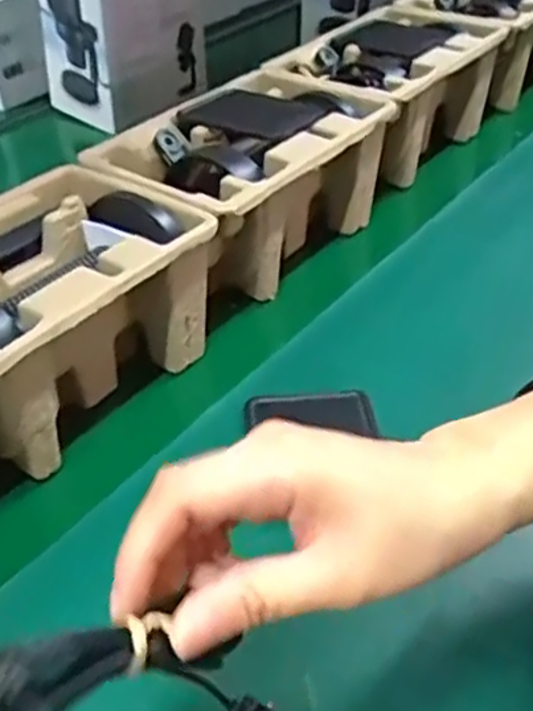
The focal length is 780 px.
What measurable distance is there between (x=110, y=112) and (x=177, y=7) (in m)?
0.143

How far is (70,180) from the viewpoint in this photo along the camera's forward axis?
22.01 inches

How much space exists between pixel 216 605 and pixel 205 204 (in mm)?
325

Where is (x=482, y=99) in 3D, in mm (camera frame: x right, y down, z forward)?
(222, -263, 816)

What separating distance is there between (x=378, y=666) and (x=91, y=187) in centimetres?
37.4

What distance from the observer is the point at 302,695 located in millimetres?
351

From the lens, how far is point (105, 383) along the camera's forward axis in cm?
52.5

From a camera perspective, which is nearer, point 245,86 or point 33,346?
point 33,346

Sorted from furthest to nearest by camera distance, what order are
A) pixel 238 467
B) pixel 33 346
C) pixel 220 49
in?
pixel 220 49
pixel 33 346
pixel 238 467

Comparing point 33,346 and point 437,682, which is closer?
point 437,682

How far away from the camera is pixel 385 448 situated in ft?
0.902

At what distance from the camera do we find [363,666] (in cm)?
36.1

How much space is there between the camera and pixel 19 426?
43.8cm

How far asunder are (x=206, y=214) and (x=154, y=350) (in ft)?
0.342

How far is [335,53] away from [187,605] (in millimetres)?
633

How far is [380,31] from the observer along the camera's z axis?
0.810 metres

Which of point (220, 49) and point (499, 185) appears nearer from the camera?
point (499, 185)

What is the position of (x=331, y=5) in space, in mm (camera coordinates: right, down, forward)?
(83, -451, 1024)

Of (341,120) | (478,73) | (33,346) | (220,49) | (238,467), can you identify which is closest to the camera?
(238,467)

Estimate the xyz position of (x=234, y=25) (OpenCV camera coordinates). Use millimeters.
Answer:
(-48, -491, 1176)

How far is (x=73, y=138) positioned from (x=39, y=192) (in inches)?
17.56

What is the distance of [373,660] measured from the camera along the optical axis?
0.362m

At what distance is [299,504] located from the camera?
247 mm
